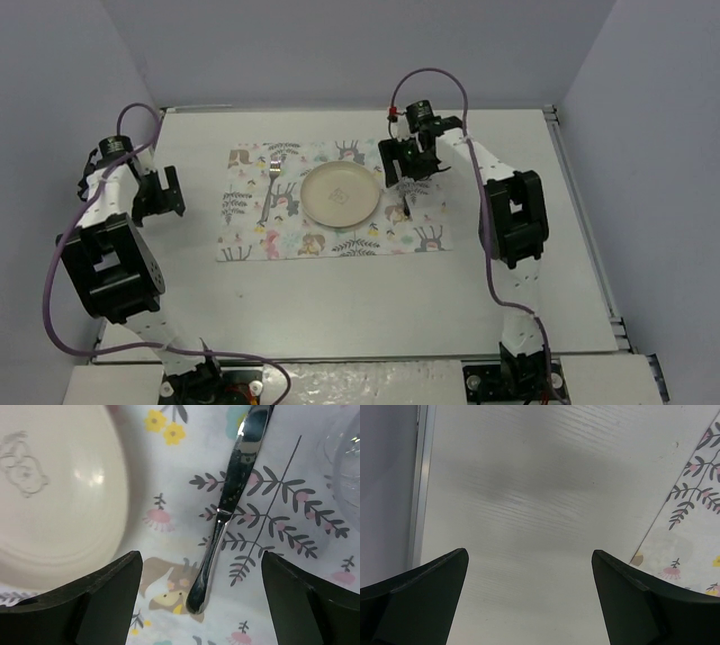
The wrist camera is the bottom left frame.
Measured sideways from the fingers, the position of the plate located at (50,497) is 4.7 inches to the left.
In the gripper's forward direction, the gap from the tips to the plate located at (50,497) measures 2.4 inches.
